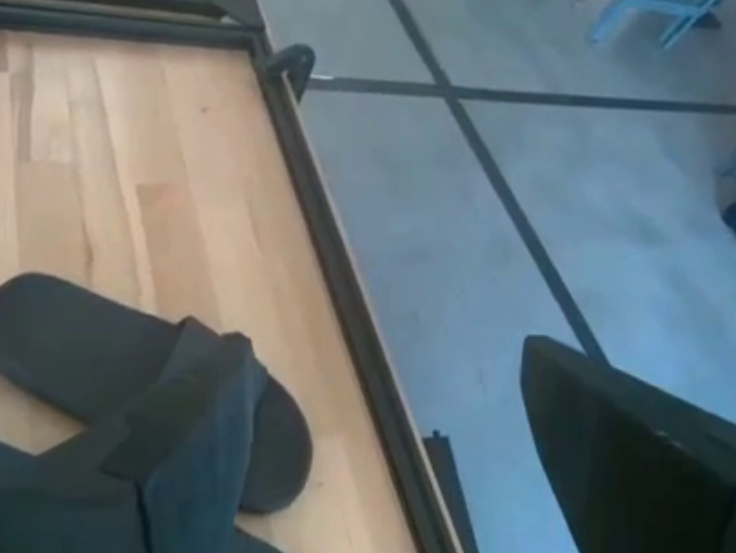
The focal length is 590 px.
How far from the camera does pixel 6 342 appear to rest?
35.6 centimetres

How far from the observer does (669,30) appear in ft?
11.24

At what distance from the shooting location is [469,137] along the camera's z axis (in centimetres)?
225.0

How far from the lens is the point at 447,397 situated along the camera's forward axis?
1573 millimetres

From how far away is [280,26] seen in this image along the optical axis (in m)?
2.18

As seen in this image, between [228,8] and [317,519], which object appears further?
[228,8]

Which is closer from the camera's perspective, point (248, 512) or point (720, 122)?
point (248, 512)

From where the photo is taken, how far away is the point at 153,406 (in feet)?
0.24

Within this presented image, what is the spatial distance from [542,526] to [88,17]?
1437 mm

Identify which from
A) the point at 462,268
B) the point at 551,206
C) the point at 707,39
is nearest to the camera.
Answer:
the point at 462,268

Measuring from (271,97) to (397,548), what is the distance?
44.8 centimetres

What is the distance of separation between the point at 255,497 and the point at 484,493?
1197mm

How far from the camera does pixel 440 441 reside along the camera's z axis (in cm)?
90.0

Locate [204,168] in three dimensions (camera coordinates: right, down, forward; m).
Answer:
(-0.153, -0.101, 0.539)

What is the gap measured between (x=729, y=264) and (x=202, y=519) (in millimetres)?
2787

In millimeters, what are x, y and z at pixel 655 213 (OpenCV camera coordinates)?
(1140, -251, 2450)

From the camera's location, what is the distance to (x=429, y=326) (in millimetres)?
1675

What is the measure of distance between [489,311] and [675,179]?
140.3 centimetres

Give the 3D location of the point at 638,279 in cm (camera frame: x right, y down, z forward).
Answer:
(95.5, 0.9, 217.4)

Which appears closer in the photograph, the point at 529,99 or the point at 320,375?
the point at 320,375

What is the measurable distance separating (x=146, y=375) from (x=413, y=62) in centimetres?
223.3

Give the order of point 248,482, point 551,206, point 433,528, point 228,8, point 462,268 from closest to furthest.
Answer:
point 248,482 < point 433,528 < point 228,8 < point 462,268 < point 551,206

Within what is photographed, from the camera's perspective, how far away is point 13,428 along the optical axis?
36.0cm
